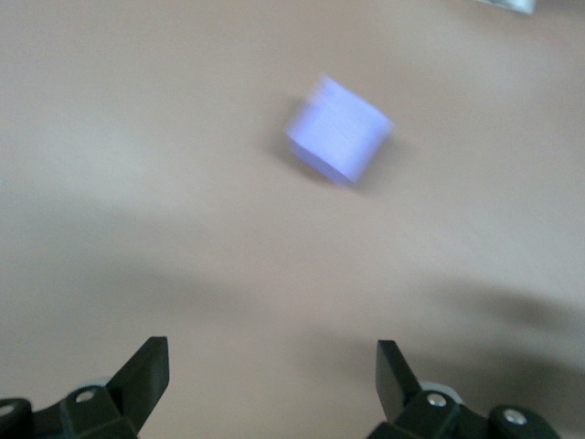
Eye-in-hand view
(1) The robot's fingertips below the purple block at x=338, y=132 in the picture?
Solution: yes
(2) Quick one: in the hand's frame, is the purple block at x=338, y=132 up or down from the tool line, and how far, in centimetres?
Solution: up by 12.7 centimetres
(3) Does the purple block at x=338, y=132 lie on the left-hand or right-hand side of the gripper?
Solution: right
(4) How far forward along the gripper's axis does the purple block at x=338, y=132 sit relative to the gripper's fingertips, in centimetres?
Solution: approx. 14.9 centimetres
